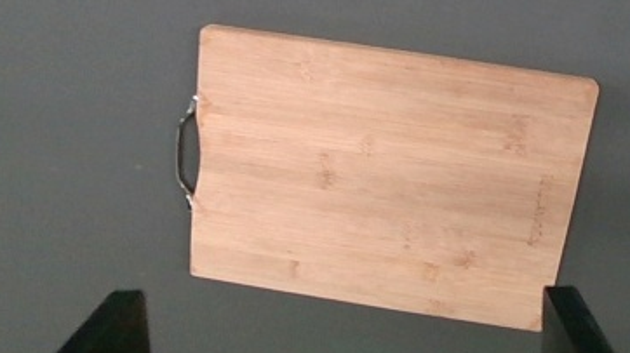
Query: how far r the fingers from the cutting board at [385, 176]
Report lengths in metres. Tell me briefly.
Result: About 0.416 meters straight-line.
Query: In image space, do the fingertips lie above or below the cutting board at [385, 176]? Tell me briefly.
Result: In the image, the fingertips are below the cutting board at [385, 176].
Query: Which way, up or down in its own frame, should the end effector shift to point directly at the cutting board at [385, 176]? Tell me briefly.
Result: It's down.
